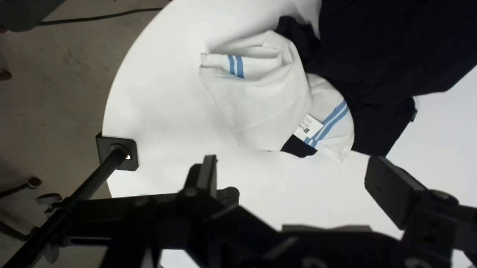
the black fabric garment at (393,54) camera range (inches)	15
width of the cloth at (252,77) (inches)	7
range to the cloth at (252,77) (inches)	18
